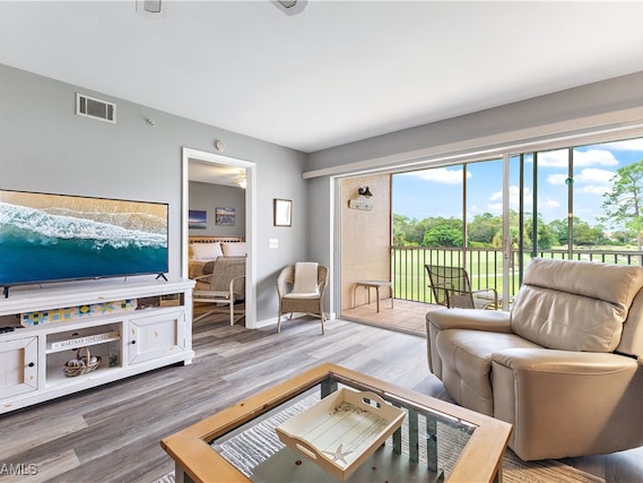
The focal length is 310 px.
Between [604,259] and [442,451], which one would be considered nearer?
[442,451]

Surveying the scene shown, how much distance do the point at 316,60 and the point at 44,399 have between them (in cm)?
308

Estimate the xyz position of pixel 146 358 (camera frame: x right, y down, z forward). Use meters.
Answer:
(-1.50, 1.00, 2.62)

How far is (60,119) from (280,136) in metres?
2.21

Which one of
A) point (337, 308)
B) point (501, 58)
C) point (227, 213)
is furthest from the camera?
point (227, 213)

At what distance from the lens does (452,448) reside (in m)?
1.14

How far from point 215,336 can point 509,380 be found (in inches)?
122

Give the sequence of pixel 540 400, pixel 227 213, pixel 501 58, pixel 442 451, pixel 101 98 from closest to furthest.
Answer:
1. pixel 442 451
2. pixel 540 400
3. pixel 501 58
4. pixel 101 98
5. pixel 227 213

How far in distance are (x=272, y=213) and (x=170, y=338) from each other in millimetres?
2107

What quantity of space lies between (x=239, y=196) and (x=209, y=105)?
4.96 m

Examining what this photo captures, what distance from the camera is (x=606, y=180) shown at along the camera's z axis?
2726 mm

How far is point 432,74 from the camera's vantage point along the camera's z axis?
244cm

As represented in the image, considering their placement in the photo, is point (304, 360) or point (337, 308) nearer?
point (304, 360)

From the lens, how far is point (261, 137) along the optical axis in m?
4.02

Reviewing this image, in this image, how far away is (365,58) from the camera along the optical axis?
87.6 inches

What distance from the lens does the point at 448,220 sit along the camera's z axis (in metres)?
5.56

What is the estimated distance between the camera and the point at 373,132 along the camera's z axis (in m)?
3.86

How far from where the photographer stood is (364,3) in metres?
1.70

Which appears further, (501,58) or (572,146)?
(572,146)

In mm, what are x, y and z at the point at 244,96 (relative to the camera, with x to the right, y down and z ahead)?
(-718, -1347, 2846)

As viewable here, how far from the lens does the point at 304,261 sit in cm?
473

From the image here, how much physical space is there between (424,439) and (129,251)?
8.89 ft

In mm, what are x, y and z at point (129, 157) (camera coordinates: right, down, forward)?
(-1847, -803, 2931)
